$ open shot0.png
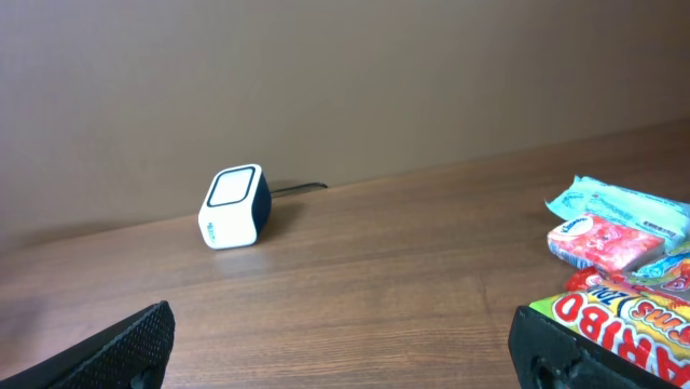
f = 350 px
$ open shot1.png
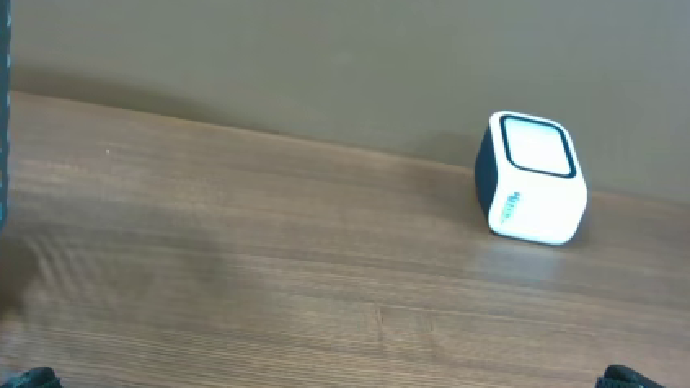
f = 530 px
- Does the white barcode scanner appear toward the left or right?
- Right
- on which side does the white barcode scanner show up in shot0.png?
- Left
